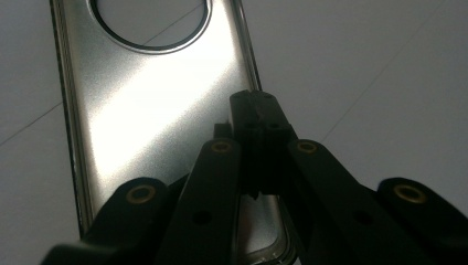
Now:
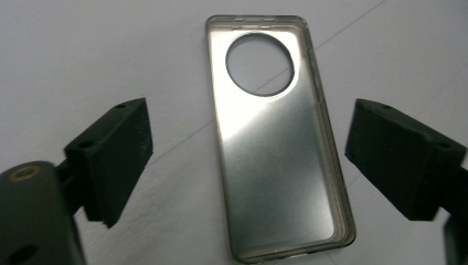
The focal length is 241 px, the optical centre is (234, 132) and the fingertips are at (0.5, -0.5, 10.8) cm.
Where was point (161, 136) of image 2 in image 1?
out of view
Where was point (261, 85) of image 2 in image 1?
[156, 34]
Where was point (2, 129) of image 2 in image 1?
out of view
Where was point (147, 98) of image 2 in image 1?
out of view
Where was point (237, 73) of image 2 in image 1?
[115, 17]
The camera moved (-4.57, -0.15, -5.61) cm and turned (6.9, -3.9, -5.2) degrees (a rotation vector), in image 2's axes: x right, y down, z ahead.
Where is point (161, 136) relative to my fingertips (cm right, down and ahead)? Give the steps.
Same point in image 1: out of view, so can't triangulate
Estimated depth ≈ 15.4 cm
Right of the camera = (x - centre x) × depth / focal length = (161 - 234) × 15.4 / 241 = -4.7 cm
Down from the camera = (y - centre y) × depth / focal length = (136 - 132) × 15.4 / 241 = 0.3 cm
Offset = (right, down, depth) - fingertips = (-4.7, 0.3, 15.4) - (0.5, -0.5, 10.8) = (-5.2, 0.8, 4.6) cm
Between the fingers? no
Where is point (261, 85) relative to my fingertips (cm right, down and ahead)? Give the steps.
Same point in image 1: (156, 34)
Lens distortion: small
Without the rotation = (156, 34) rotated by (-6.9, 3.9, 5.2) degrees = (184, 62)
Shift in x = 184 - 261 = -77 px
Pixels from centre = 184 - 234 = -50 px
Depth = (focal length × move right - pixels from centre × move ahead) / shift = (241 × (-4.57) - (-50) × (-5.61)) / (-77) = (-1101.37 - 280.5) / (-77) = -1381.87 / (-77) = 17.9 cm
Right of the camera = (x - centre x) × depth / focal length = (261 - 234) × 17.9 / 241 = 2.0 cm
Down from the camera = (y - centre y) × depth / focal length = (85 - 132) × 17.9 / 241 = -3.5 cm
Offset = (right, down, depth) - fingertips = (2.0, -3.5, 17.9) - (0.5, -0.5, 10.8) = (1.5, -3.0, 7.1) cm
Between the fingers? no
